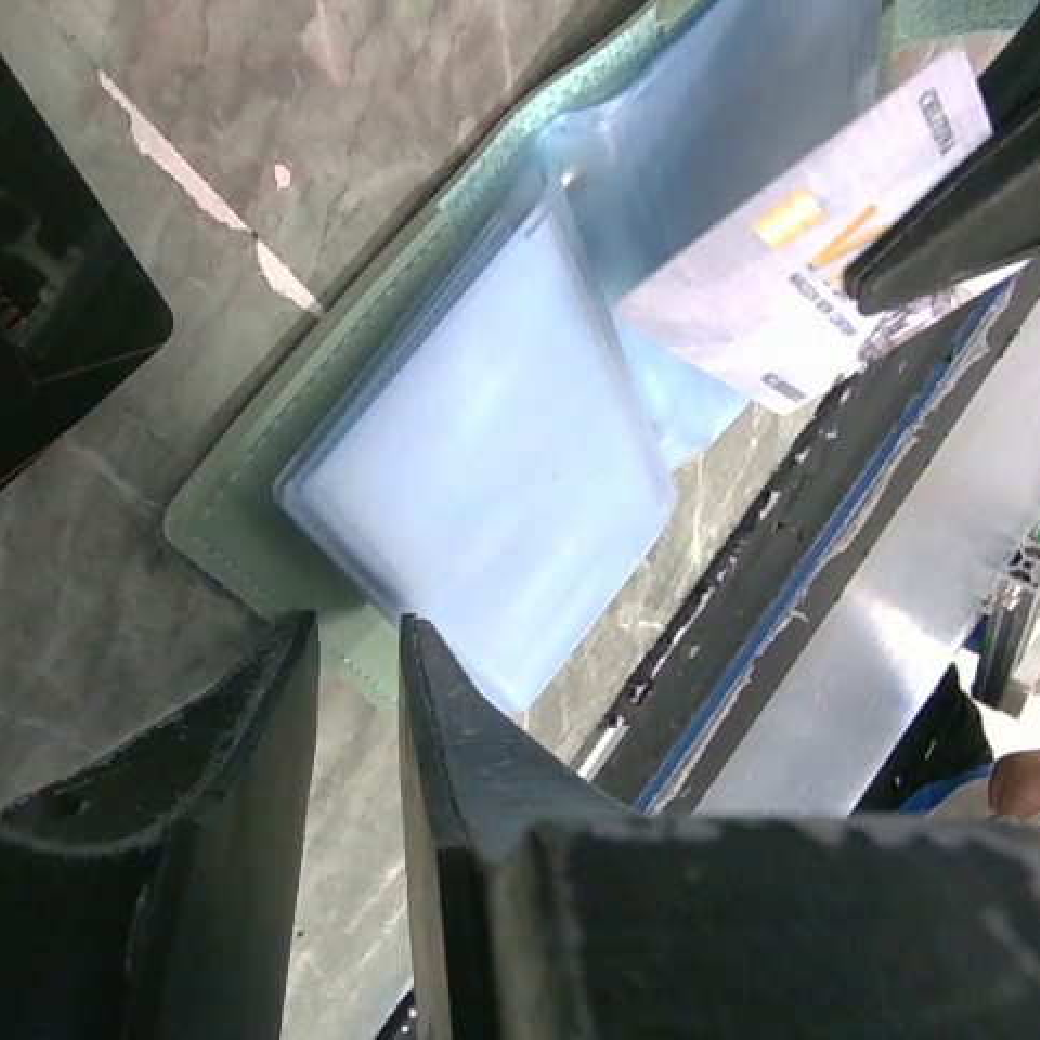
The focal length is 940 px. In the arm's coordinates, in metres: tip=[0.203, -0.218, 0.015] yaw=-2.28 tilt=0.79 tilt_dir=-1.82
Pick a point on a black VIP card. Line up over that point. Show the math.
Black VIP card: at (81, 308)
Where the gripper would land: (324, 611)
Offset right in the picture ≈ -0.035 m
Offset up in the picture ≈ 0.062 m
Picture right, in the arm's axes = (cos(yaw), sin(yaw)) = (cos(-2.28), sin(-2.28)) = (-0.651, -0.759)
Picture up, in the arm's axes = (-sin(yaw), cos(yaw)) = (0.759, -0.651)
Move = offset right · picture right + offset up · picture up = -0.035 · (-0.651, -0.759) + 0.062 · (0.759, -0.651) = (0.070, -0.014) m
Target = tip + move = (0.203, -0.218) + (0.070, -0.014) = (0.273, -0.232) m
Distance to move = √(0.070² + (-0.014)²) = 0.071 m
Already lined up (within 0.02 m)? 0.071 ≥ 0.02, so no
